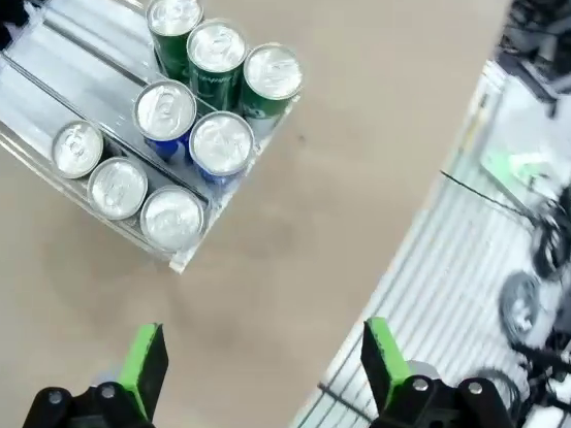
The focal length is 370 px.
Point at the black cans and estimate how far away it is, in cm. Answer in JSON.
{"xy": [119, 184], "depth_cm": 29.3}
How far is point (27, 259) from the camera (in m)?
0.39
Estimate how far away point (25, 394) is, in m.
0.38
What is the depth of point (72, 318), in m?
0.40
